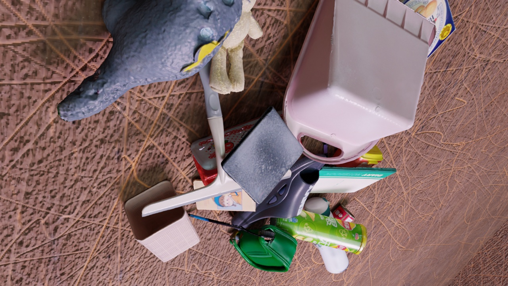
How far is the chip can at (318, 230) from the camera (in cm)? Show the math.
Opposite edges: (270, 218), (366, 242)
True size parallel to the image plane ≈ 23.1 cm
Size in pixels = √((366 − 270)² + (242 − 218)²) = 99 px
Focal length ≈ 360 px
Distance = focal length × true size / size in pixels = 360 × 23.1 / 99 = 84.0 cm
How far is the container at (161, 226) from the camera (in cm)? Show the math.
Opposite edges: (142, 192), (176, 256)
True size parallel to the image plane ≈ 12.9 cm
Size in pixels = √((176 − 142)² + (256 − 192)²) = 72 px
Distance = focal length × true size / size in pixels = 360 × 12.9 / 72 = 64.5 cm
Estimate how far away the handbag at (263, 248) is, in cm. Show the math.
Opposite edges: (230, 243), (297, 243)
True size parallel to the image plane ≈ 15.1 cm
Size in pixels = 297 − 230 = 67 px
Distance = focal length × true size / size in pixels = 360 × 15.1 / 67 = 81.1 cm
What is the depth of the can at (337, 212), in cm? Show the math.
Opposite edges: (306, 207), (352, 228)
True size parallel to the image plane ≈ 14.1 cm
Size in pixels = √((352 − 306)² + (228 − 207)²) = 51 px
Distance = focal length × true size / size in pixels = 360 × 14.1 / 51 = 99.5 cm
